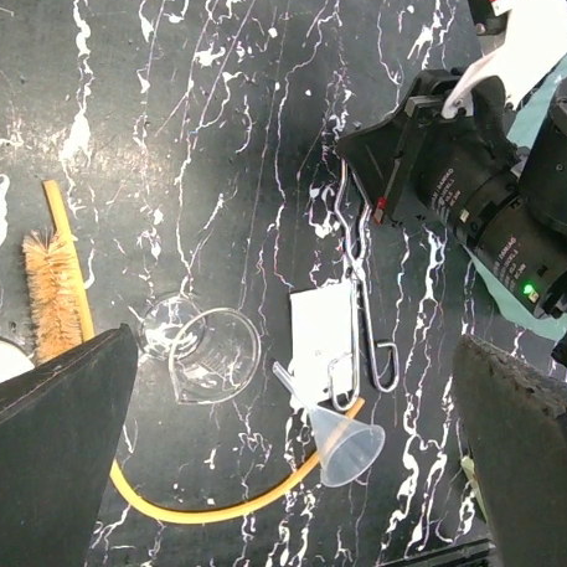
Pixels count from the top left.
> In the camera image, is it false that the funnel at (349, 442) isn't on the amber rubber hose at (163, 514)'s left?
no
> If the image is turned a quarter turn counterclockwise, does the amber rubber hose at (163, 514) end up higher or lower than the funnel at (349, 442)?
lower
